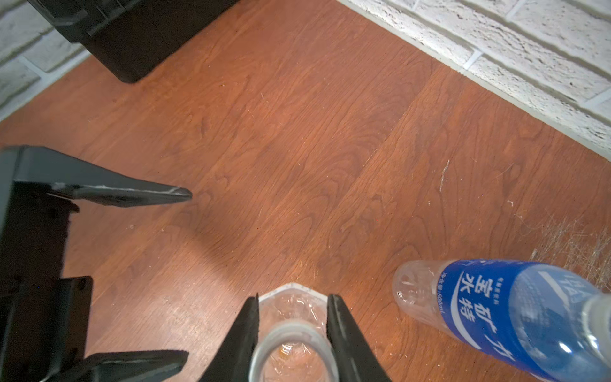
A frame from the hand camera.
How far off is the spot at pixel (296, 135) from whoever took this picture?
The spot at pixel (296, 135) sits about 345 mm away.
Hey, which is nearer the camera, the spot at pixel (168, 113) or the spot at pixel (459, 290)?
Closer: the spot at pixel (459, 290)
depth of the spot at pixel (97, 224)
That's 287 mm.
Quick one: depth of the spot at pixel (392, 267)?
Somewhere near 296 mm.
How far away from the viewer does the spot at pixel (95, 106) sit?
Depth: 337 mm.
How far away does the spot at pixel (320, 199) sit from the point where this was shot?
317 mm, roughly.
